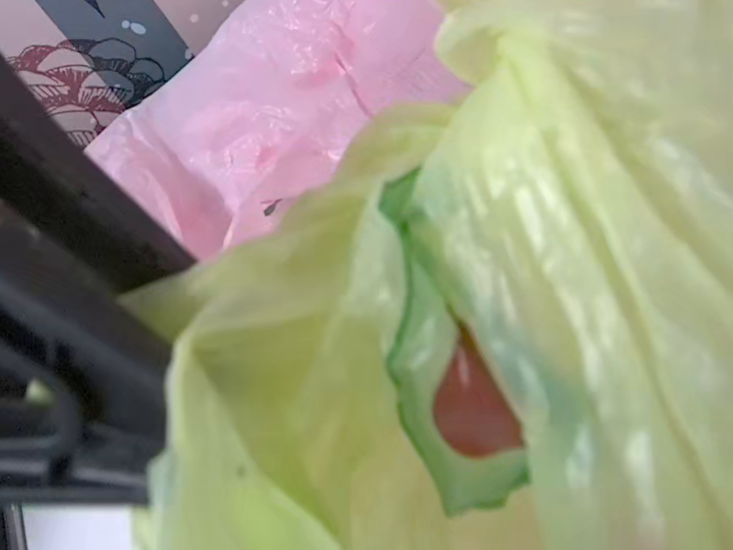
**Kindly provide the distance between pixel [16, 464] and pixel [236, 103]. (Unit: m)**
0.469 m.

**Quick check: how far is pixel [8, 243] from pixel [110, 470]? (Unit: m)**
0.027 m.

**Between pixel [25, 271] and pixel [236, 103], which is at greater depth?**
Pixel [236, 103].

**How far into the scene is pixel [8, 243], counting from the camera? (Unit: m)**
0.065 m.

